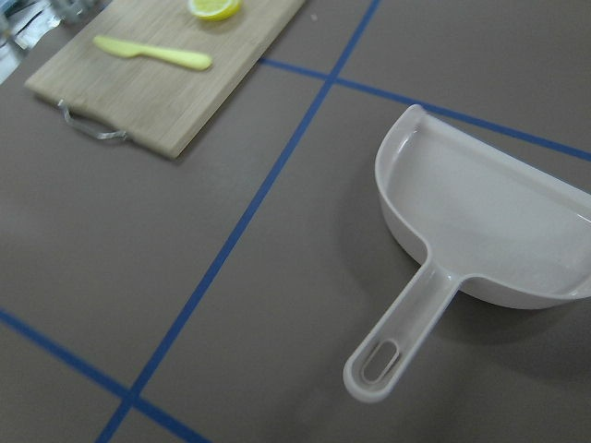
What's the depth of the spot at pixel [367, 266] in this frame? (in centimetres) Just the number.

39.6

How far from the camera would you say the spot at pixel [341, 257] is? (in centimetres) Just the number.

40.2

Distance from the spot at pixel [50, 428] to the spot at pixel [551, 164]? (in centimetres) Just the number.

51.8

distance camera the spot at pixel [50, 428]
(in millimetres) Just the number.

359

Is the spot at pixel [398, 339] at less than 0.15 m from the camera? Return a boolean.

false

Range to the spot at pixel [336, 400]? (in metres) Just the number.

0.347

